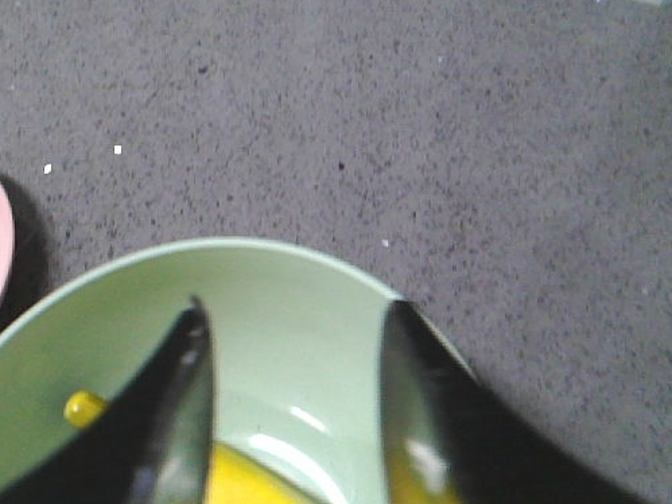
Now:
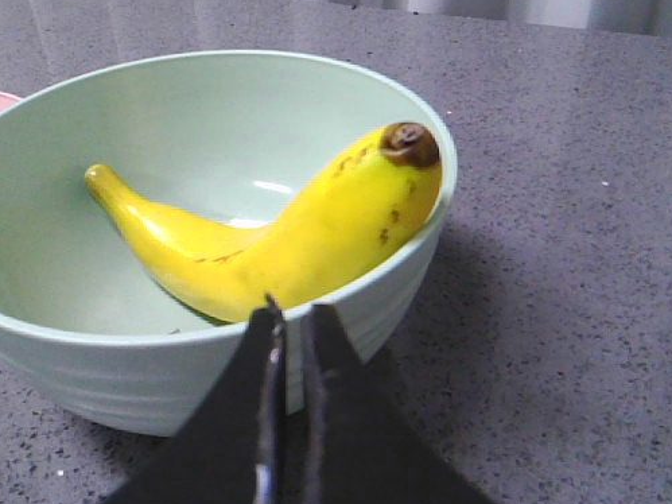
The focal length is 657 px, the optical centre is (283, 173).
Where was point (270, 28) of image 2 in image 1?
out of view
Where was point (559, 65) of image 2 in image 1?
[627, 80]
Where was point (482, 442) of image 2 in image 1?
out of view
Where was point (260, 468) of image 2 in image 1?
on the gripper
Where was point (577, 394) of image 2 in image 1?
out of view
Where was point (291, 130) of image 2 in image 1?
[315, 330]
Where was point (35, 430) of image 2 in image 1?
out of view
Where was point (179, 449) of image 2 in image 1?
on the gripper
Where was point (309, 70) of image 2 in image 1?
[340, 282]
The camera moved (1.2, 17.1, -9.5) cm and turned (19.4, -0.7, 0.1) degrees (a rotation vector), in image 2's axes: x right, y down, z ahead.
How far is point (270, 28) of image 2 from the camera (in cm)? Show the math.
Same point in image 1: out of view, so can't triangulate
Depth ≈ 62.8 cm
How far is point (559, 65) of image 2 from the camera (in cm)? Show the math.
Same point in image 1: (627, 80)
Lens distortion: small
Without the rotation = (627, 80) rotated by (-19.4, 0.7, -0.1) degrees = (641, 304)
Parallax in y = 304 − 65 = 239 px
Pixels from centre = 304 − 173 = 131 px
Depth = (focal length × move down − pixels from centre × move ahead) / parallax = (657 × 17.1 − 131 × (-9.5)) / 239 = (11234.7 − (-1244.5)) / 239 = 12479.2 / 239 = 52.2 cm
